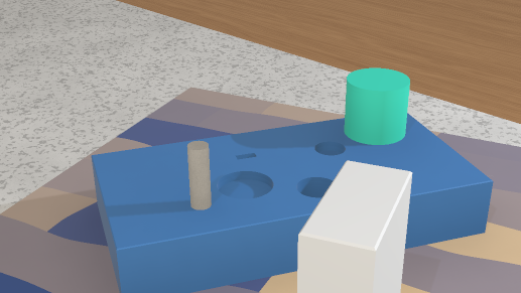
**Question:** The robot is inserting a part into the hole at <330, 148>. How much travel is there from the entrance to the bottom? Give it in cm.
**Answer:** 0.6

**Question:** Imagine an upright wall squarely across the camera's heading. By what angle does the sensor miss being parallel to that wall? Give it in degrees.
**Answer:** 27

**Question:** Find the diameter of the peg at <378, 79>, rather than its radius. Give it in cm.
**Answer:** 3.6

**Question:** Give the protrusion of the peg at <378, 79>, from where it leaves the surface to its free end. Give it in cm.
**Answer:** 3.3

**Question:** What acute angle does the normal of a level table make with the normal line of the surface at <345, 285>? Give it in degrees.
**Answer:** 90

